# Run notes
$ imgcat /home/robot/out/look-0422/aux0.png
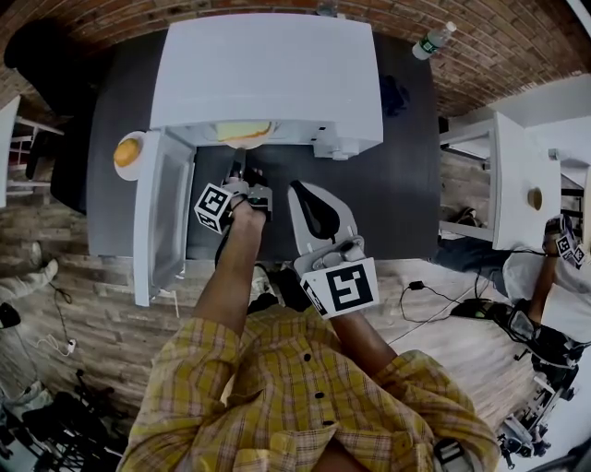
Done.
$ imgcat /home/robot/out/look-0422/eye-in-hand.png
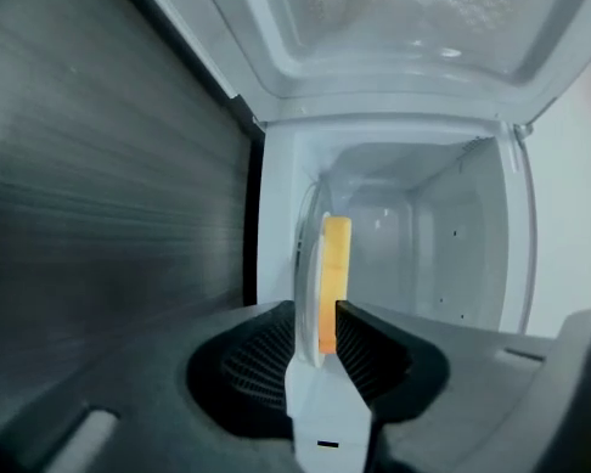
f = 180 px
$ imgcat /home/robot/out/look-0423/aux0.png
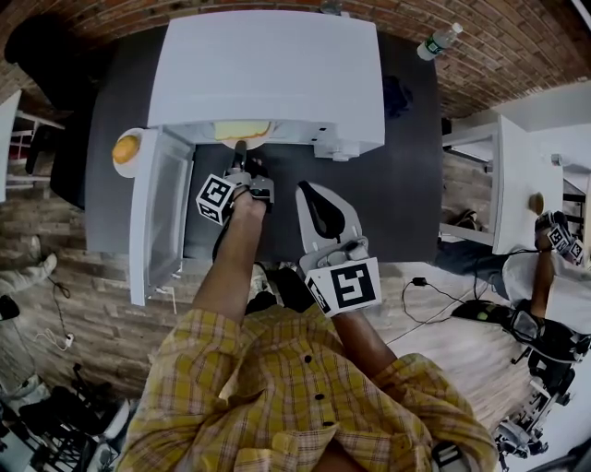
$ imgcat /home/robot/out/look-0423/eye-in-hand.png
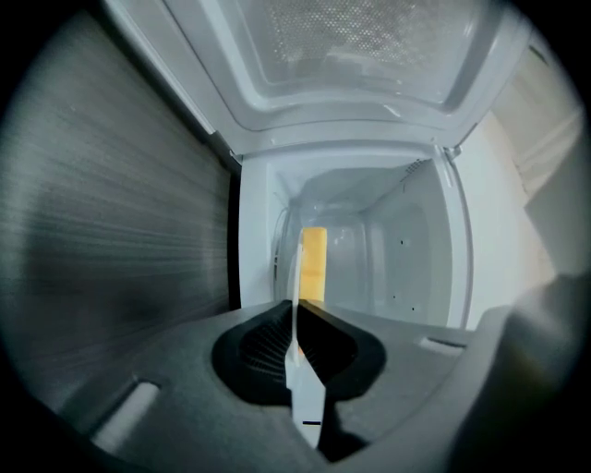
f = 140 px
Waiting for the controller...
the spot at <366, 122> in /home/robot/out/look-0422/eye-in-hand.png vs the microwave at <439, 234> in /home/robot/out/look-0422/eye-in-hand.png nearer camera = spot at <366, 122> in /home/robot/out/look-0422/eye-in-hand.png
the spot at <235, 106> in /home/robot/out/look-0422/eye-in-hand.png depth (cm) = 12.2
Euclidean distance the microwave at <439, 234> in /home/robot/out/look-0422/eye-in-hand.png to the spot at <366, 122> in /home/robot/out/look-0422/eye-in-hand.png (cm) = 24.3
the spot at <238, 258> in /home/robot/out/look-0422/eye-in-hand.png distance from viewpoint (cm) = 16.5
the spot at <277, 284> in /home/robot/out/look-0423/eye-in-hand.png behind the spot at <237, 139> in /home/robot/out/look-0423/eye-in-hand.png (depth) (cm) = 3.6
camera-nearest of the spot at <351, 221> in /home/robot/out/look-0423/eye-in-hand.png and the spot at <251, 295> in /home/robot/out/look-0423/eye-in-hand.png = spot at <251, 295> in /home/robot/out/look-0423/eye-in-hand.png
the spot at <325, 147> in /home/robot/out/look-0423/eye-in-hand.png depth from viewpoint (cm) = 12.3
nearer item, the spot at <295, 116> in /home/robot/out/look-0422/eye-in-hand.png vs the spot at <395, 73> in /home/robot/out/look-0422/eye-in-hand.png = spot at <395, 73> in /home/robot/out/look-0422/eye-in-hand.png
